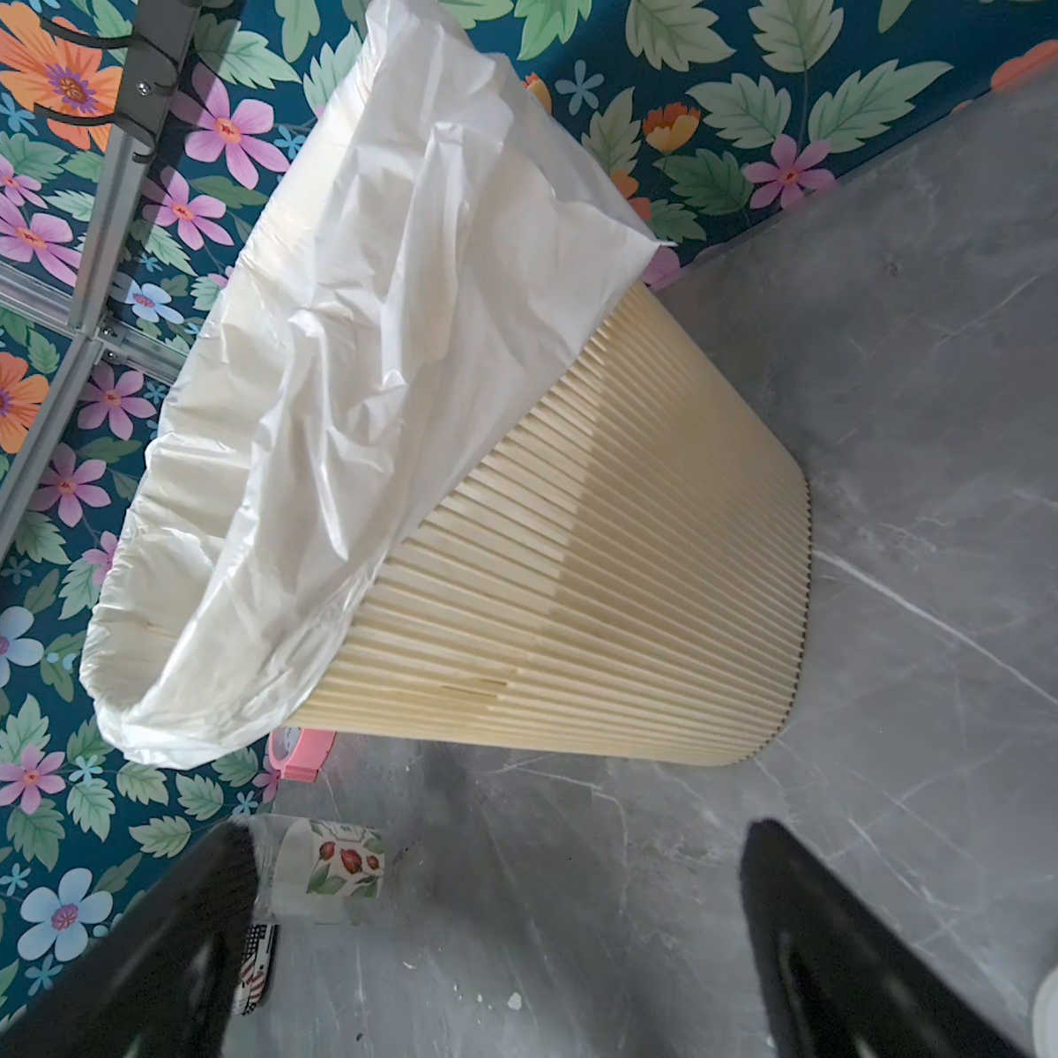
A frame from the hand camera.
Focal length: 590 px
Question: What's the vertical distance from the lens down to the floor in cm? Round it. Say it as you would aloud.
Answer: Thirty-four centimetres

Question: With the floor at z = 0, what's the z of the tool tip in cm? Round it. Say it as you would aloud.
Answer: Twenty-seven centimetres

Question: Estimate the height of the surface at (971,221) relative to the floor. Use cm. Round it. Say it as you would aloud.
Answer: Zero centimetres

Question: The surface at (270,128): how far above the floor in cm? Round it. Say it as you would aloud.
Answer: Thirty-one centimetres

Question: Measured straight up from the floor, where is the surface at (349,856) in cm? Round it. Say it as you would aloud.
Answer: Eight centimetres

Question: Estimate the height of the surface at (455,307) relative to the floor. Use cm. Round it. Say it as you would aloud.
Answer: Twenty-eight centimetres

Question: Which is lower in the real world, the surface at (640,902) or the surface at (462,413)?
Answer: The surface at (640,902)

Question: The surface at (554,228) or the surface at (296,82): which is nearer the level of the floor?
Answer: The surface at (554,228)

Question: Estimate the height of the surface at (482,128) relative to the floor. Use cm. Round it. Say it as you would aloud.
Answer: Twenty-nine centimetres

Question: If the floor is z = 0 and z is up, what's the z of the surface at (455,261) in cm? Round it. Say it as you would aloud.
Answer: Twenty-eight centimetres

